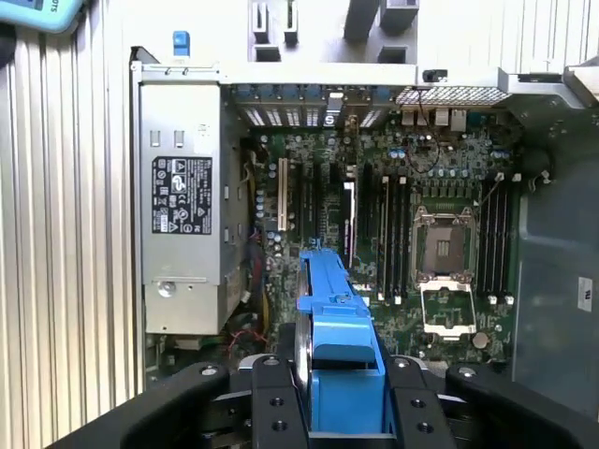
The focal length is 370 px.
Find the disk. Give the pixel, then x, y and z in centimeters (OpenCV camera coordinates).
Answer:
(332,318), at (1.1, 2.9, 12.0)

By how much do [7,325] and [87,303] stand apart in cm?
11.3

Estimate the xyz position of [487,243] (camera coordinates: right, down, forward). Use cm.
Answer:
(22.6, 1.7, 44.4)

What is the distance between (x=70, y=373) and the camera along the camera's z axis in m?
0.485

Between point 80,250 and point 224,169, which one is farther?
point 80,250

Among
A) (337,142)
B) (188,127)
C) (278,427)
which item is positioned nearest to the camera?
(278,427)

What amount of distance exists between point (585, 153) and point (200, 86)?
0.349m

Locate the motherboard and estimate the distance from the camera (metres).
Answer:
(422,187), 0.440 metres

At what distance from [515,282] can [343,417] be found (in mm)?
419

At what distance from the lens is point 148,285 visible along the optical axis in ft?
1.018

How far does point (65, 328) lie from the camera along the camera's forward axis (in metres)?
0.483

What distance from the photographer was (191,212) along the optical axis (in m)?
0.305

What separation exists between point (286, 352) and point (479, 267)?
0.389 meters

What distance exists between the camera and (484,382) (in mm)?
105

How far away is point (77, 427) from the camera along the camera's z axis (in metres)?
0.492

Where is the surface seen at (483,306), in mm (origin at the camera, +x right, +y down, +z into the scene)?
(225, 95, 451)

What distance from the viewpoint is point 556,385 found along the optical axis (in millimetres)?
378

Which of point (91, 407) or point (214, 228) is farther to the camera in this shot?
point (91, 407)

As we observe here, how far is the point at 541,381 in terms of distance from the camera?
0.402 metres
